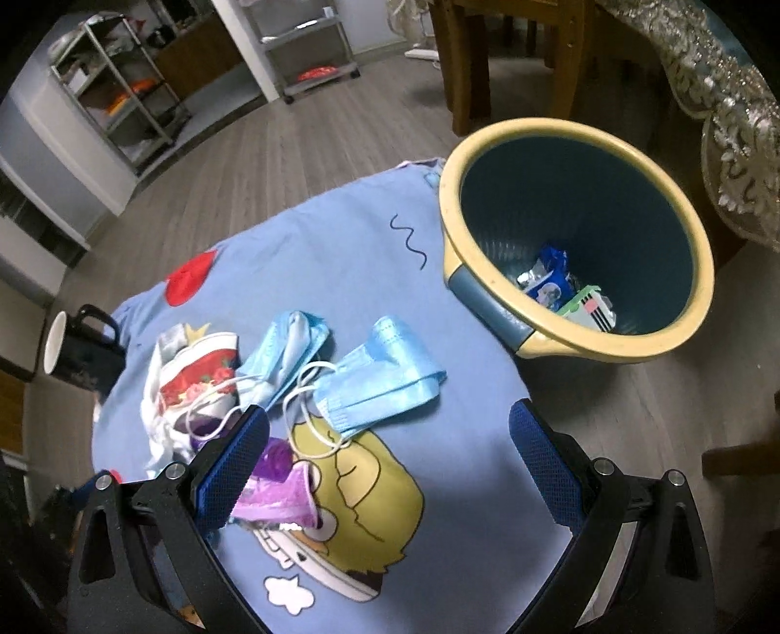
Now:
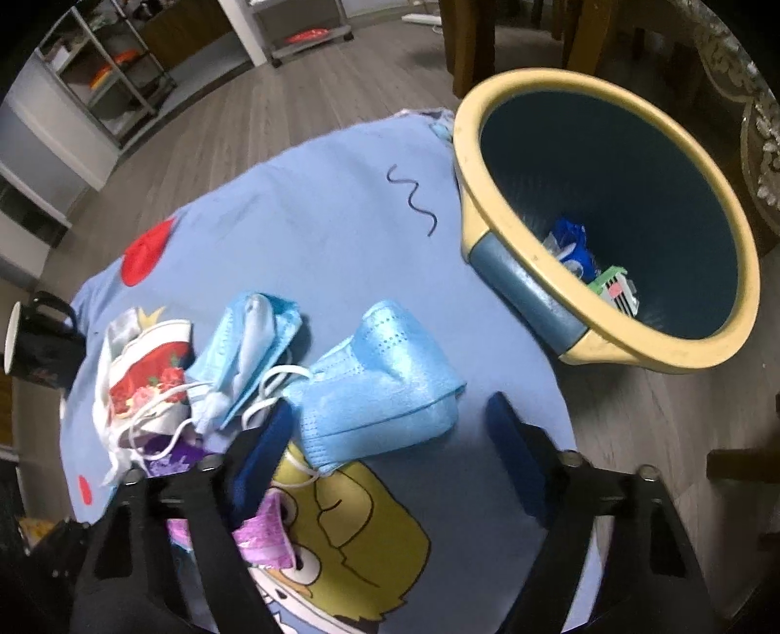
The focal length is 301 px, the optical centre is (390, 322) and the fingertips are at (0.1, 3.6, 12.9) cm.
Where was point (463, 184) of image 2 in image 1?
[445, 229]
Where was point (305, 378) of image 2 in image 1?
[332, 371]
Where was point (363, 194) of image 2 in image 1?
[372, 237]
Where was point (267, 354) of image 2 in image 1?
[304, 354]
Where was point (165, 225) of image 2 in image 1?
[207, 256]
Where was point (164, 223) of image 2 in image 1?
[206, 253]
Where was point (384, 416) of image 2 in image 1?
[387, 389]
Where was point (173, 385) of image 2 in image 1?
[225, 380]
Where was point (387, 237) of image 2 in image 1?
[391, 271]
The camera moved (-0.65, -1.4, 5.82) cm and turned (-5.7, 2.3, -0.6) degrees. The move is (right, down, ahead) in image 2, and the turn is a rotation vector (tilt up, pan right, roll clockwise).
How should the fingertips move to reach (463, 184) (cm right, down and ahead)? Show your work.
Same point in image 1: (445, 229)
Lens distortion: too large to triangulate
Depth ≈ 14.2 cm
Right of the camera ≈ 3.8 cm
Down from the camera ≈ -7.2 cm
From the fingertips = (right, down, depth) − fingertips = (3.8, -7.2, 14.2) − (0.1, 3.6, 12.9) = (3.7, -10.8, 1.3) cm
Would closing now pinch that exact spot? no
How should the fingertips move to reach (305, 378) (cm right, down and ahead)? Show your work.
Same point in image 1: (332, 371)
Lens distortion: small
With the camera's turn undone = (332, 371) rotated by (5.7, -2.3, 0.6) degrees = (320, 340)
Disparity in y = 340 − 378 = -38 px
Pixels from centre = 340 − 322 = 18 px
Depth = (focal length × move down − pixels from centre × move ahead) ÷ disparity = (301 × (-1.4) − 18 × 5.82) ÷ (-38) = (-421.4 − 104.76) ÷ (-38) = -526.16 ÷ (-38) = 13.8 cm
Right of the camera ≈ -4.1 cm
Down from the camera ≈ 2.7 cm
From the fingertips = (right, down, depth) − fingertips = (-4.1, 2.7, 13.8) − (0.1, 3.6, 12.9) = (-4.2, -0.9, 0.9) cm
Would closing now pinch that exact spot? maybe
